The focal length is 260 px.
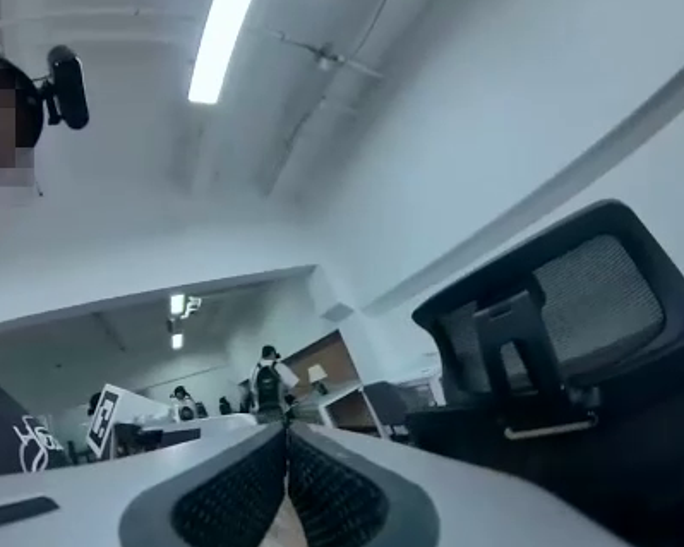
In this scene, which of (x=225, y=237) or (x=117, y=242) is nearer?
(x=117, y=242)

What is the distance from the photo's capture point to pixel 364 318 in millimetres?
2661

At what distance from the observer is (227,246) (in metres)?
2.30

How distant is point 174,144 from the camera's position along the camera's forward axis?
1990mm

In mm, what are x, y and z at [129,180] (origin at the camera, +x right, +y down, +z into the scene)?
(-2061, -976, 1977)

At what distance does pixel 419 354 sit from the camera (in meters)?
2.35

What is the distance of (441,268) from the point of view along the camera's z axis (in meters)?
2.08

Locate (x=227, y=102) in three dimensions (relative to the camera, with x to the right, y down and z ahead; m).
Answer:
(-0.900, -1.463, 1.822)

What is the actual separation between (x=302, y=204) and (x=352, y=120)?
113.7 centimetres

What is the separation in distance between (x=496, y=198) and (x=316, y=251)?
6.032 feet

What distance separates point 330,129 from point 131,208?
2.08 m

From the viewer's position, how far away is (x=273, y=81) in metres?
1.89

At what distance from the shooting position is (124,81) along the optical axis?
4.191 feet

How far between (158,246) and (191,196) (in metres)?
0.69

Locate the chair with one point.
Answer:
(600, 335)

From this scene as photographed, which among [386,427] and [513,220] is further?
[386,427]

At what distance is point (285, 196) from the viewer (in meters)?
3.03

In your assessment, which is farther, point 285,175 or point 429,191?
point 285,175
